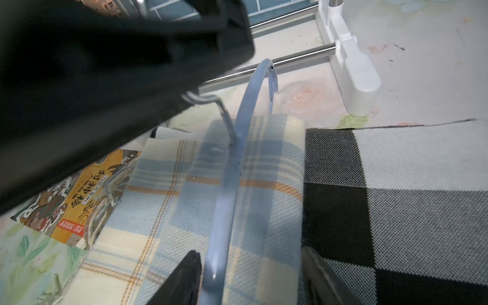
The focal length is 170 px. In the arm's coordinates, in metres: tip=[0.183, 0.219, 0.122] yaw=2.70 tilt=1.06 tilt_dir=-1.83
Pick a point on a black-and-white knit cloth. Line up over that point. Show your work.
Black-and-white knit cloth: at (395, 199)
Going straight down, the gripper lands at: (278, 266)
Error right in the picture ~ 0.127 m
Error up in the picture ~ 0.057 m
Picture right, in the arm's axes = (cos(yaw), sin(yaw)) = (cos(2.70), sin(2.70)) = (-0.904, 0.427)
Picture up, in the arm's axes = (-sin(yaw), cos(yaw)) = (-0.427, -0.904)
Move = error right * picture right + error up * picture up = 0.127 * (-0.904, 0.427) + 0.057 * (-0.427, -0.904) = (-0.139, 0.003) m
Goal = tip + move = (0.183, 0.219) + (-0.139, 0.003) = (0.044, 0.222) m
Length of the move = sqrt((-0.139)**2 + 0.003**2) = 0.139 m
Lined up to begin with (within 0.02 m)? 0.139 >= 0.02, so no
